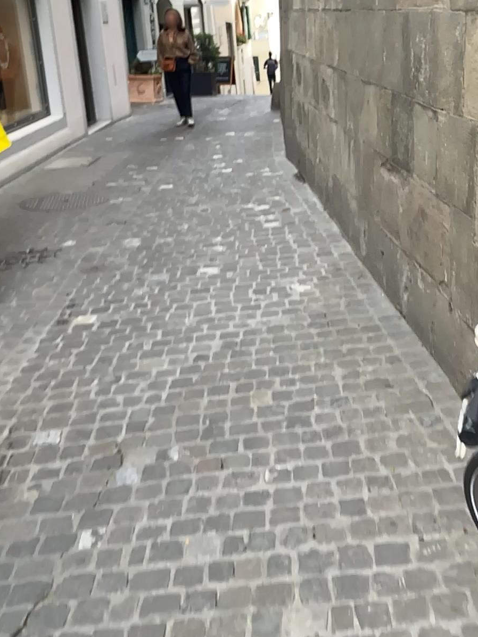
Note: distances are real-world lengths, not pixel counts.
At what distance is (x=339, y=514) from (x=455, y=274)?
101 cm

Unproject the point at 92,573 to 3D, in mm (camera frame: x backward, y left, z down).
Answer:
(-2477, 400, 700)

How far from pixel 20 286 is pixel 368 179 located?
208cm

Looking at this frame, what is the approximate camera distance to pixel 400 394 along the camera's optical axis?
3.22m

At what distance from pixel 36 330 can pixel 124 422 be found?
1.23 m

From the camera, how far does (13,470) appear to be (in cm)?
309

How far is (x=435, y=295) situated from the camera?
332 centimetres

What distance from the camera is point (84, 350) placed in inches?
158

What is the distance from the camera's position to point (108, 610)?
2331 millimetres

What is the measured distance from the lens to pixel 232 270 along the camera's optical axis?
487cm

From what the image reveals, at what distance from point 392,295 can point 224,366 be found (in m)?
0.97

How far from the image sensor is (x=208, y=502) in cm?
272

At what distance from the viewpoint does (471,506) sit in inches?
72.2

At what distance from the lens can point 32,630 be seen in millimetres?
2308

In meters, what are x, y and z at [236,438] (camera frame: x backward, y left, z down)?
(-3.06, 0.01, 0.42)

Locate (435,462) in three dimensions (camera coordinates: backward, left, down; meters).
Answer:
(-2.75, -0.63, 0.46)
